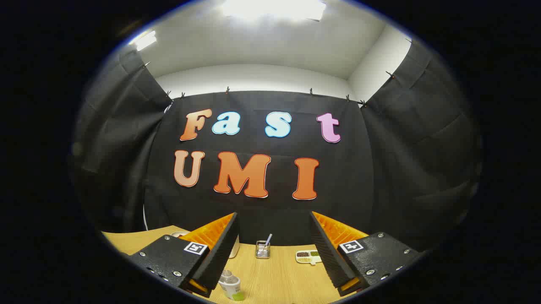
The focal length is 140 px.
> I want the one farther from the camera, the spot at 245,256 or the spot at 380,199.
The spot at 380,199
> The spot at 366,115 is how far from the camera in inches? Round it.
Approximately 40 in
> Which is the closer of the two, the spot at 202,137 or the spot at 285,213?
The spot at 285,213
> Check whether the distance from the camera to the spot at 248,91 is below 80 in.
Yes
> Could you estimate how far the spot at 248,119 is from the camera in inches? Round it.
Approximately 39 in
> how far is the spot at 366,115 from the spot at 245,256 in real life
Measure in inches. Round it.
Approximately 59 in
> So how far is the spot at 285,213 from the spot at 248,91 in inches? Round it.
Approximately 47 in
